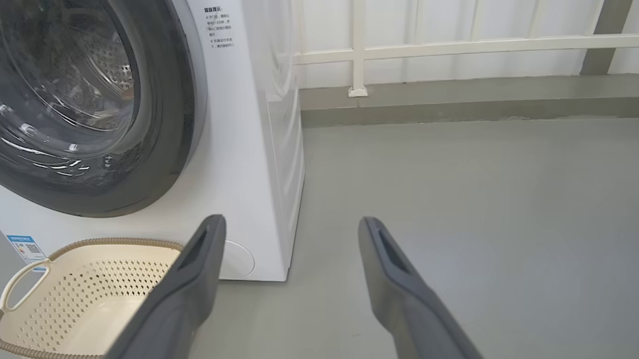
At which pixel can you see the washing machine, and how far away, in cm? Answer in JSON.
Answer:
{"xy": [248, 130], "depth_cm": 45.4}

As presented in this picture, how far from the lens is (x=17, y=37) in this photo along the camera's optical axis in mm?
434

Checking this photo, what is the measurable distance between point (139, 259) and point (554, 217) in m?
0.865

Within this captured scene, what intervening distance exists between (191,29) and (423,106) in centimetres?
98.3

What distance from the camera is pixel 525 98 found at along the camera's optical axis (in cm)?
119.0

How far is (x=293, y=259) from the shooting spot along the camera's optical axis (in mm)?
698

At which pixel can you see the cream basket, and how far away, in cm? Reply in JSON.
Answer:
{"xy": [48, 321], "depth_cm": 52.3}

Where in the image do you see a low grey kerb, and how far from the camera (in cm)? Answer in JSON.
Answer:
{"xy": [494, 100], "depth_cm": 119.4}

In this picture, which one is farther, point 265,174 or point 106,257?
point 106,257

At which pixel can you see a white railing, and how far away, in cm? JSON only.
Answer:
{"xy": [459, 48], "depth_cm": 120.1}

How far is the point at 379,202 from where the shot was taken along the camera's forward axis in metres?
0.859

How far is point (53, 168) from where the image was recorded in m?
0.472

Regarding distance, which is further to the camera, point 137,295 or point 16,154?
point 137,295

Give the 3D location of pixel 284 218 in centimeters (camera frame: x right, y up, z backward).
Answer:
(-6.5, -7.2, -61.5)

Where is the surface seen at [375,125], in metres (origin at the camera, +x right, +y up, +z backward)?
(0.205, 0.198, -1.255)

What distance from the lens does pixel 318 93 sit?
128.7 centimetres

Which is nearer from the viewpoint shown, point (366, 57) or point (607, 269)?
point (607, 269)

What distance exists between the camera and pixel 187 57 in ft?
1.183

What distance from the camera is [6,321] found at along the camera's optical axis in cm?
45.0

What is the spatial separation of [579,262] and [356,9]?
0.912 m

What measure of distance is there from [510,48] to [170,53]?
121.6cm
